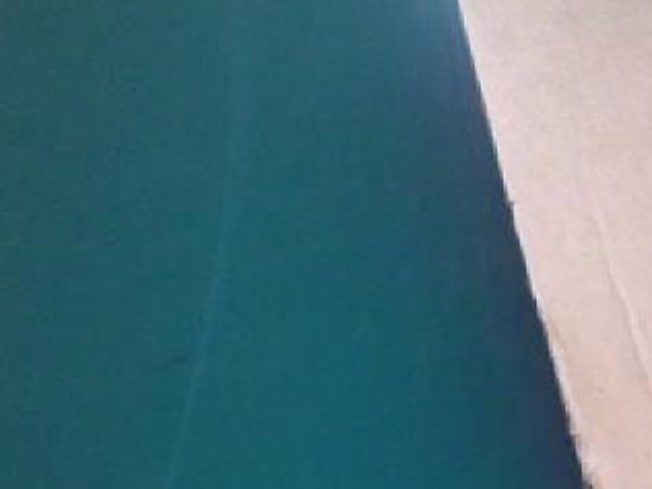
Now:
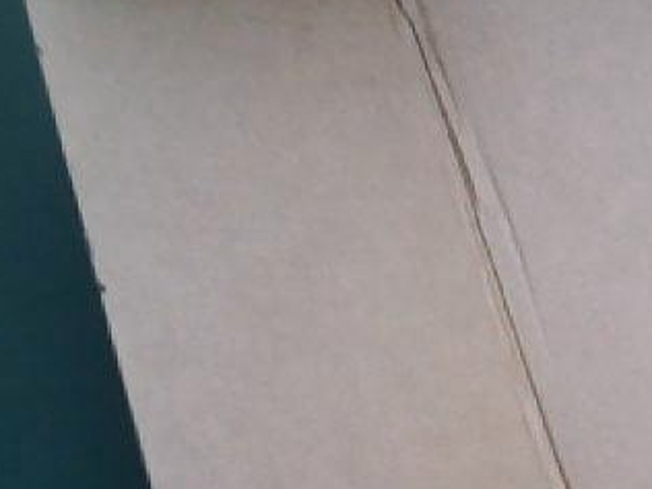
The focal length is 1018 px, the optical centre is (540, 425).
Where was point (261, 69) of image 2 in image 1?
out of view
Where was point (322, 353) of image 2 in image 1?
[643, 122]
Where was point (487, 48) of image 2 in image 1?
out of view
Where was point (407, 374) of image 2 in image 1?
out of view
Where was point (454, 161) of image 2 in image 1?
out of view
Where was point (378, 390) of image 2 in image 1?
out of view
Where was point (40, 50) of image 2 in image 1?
out of view
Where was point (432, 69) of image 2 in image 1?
out of view
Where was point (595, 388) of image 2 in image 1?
out of view
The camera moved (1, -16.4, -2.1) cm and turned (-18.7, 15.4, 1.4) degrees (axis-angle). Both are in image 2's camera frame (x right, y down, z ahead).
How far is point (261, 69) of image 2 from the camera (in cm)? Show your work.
Same point in image 1: out of view, so can't triangulate
Estimated depth ≈ 28.8 cm
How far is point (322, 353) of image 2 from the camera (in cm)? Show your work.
Same point in image 1: (643, 122)
Lens distortion: small
With the camera's turn undone = (643, 122) rotated by (18.7, -15.4, -1.4) degrees = (345, -302)
Disparity in y = -302 − 353 = -655 px
Pixels from centre = -302 − 425 = -727 px
Depth = (focal length × move down − pixels from centre × move ahead) / disparity = (1018 × (-16.4) − (-727) × (-2.1)) / (-655) = (-16695.2 − 1526.7) / (-655) = -18221.9 / (-655) = 27.8 cm
